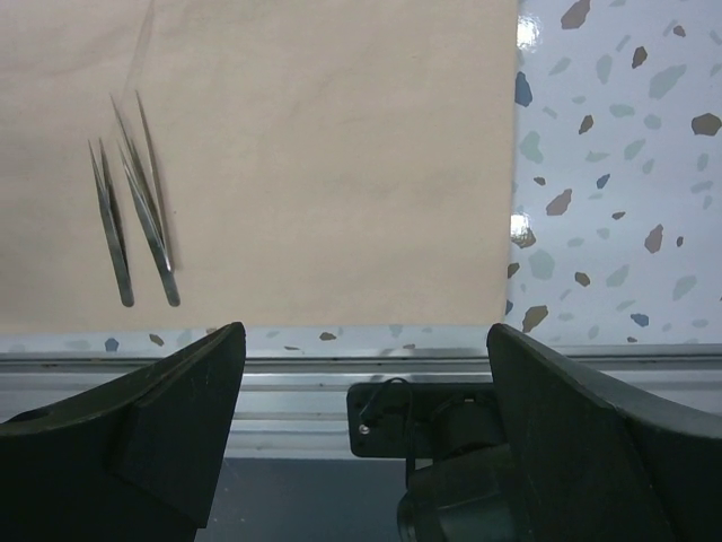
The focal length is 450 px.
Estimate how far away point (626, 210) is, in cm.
31.1
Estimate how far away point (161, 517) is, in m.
0.088
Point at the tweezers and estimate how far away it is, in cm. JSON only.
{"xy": [104, 183], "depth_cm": 33.0}
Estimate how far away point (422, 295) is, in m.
0.340
